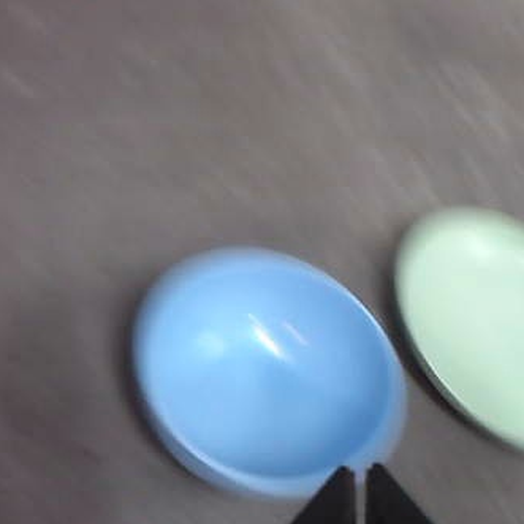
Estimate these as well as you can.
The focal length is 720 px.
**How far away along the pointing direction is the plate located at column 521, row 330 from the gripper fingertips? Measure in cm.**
39.2

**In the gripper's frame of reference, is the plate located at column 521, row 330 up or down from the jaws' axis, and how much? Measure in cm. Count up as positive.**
-12.7

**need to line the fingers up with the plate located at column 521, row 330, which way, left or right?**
right

